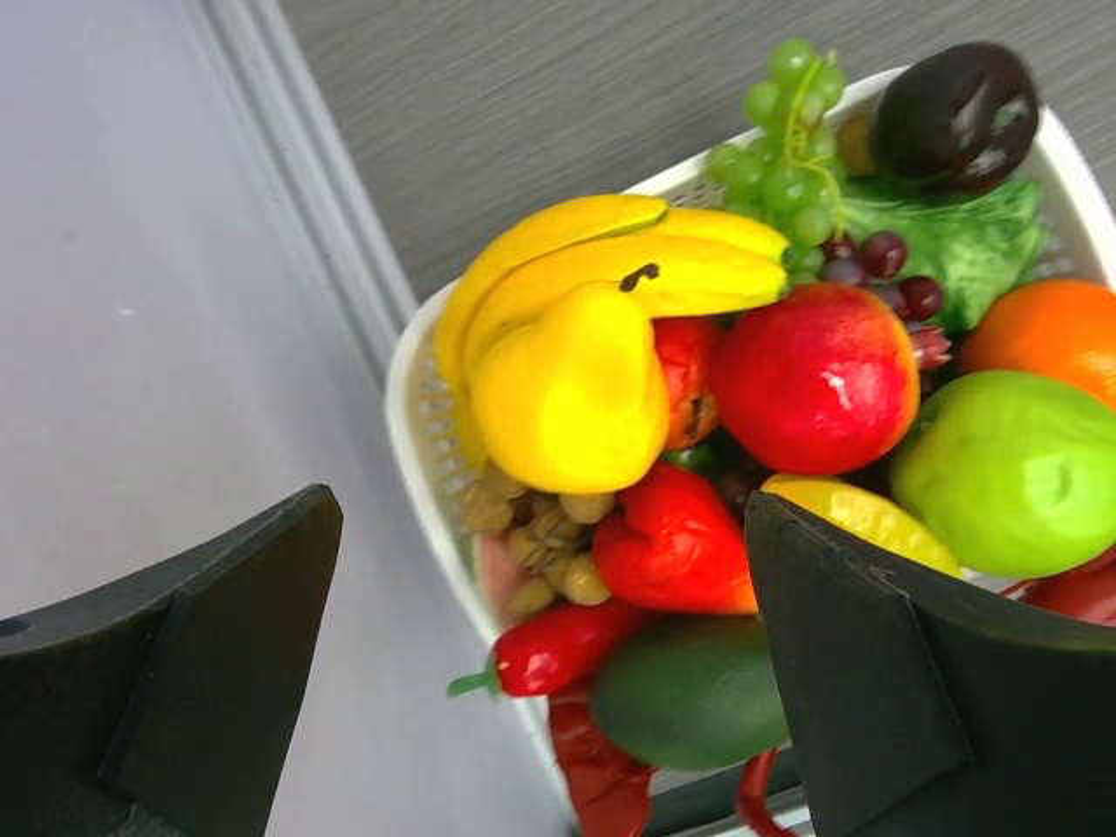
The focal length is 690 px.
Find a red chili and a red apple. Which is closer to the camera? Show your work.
Red chili: at (558, 646), depth ≈ 29.2 cm
Red apple: at (816, 375), depth ≈ 23.9 cm
Depths: 23.9 < 29.2
Closer to the camera: red apple
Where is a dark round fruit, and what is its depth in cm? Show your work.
Position in the image: (956, 114)
Endpoints: (955, 46), (955, 194)
Size in pixels = 194 - 46 = 148 px
Real size ≈ 5.8 cm
Depth = focal length · real size / size in pixels = 690 · 5.8 / 148 = 27.0 cm
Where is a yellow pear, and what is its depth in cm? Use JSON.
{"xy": [567, 393], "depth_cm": 22.8}
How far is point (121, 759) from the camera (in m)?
0.075
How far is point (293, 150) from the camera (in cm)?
45.3
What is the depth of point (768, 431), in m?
0.254
